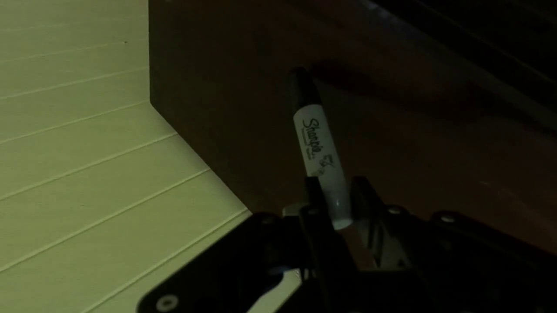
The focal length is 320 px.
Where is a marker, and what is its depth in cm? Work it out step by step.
Pixel: (314, 134)
Edges: (301, 154), (334, 144)
Size in pixels = sqrt((334 - 301)**2 + (154 - 144)**2) = 34 px
Actual size ~ 2.0 cm
Distance from the camera = focal length * actual size / size in pixels = 320 * 2.0 / 34 = 18.8 cm
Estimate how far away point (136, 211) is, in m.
0.41
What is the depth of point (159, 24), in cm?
38.6
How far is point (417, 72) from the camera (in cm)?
20.0
